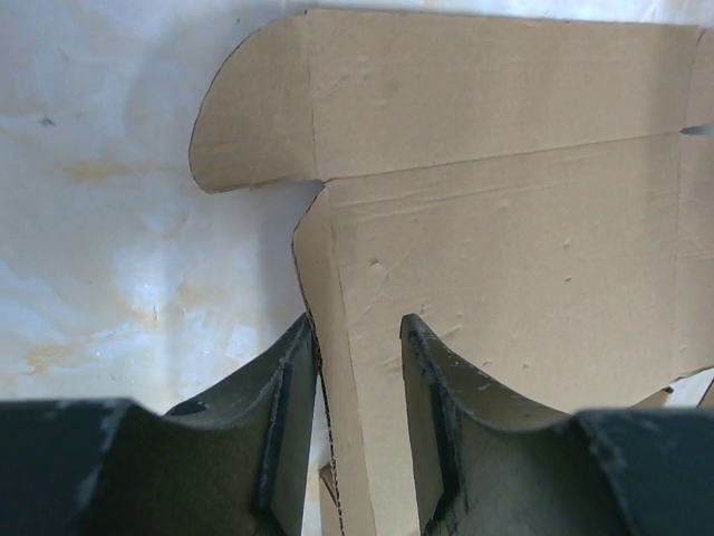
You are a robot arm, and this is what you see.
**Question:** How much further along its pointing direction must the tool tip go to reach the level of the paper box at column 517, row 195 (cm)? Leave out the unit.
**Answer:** 9.1

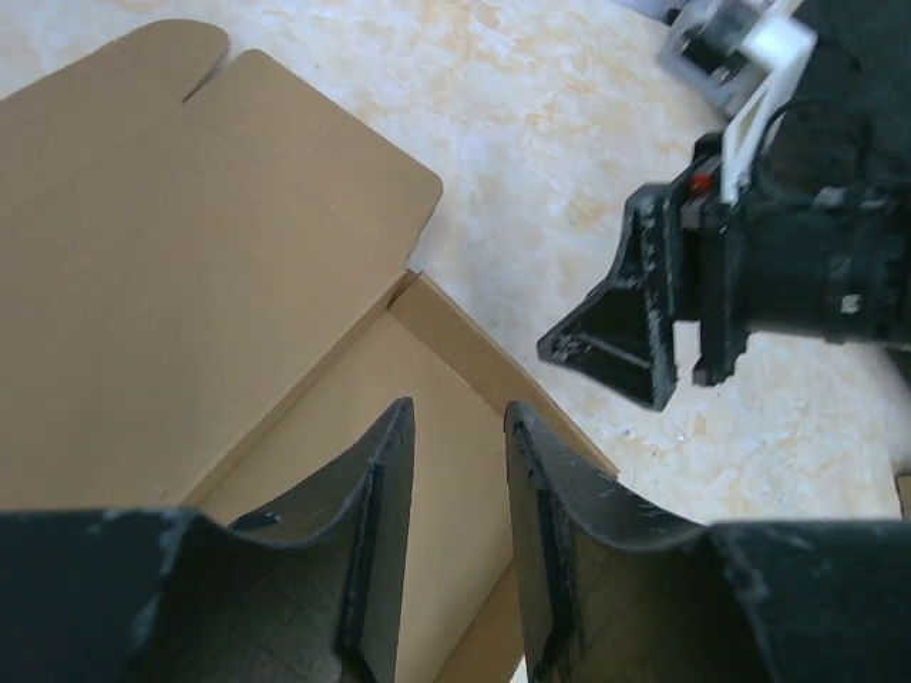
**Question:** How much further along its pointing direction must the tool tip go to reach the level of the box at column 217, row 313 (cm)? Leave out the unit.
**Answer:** 11.4

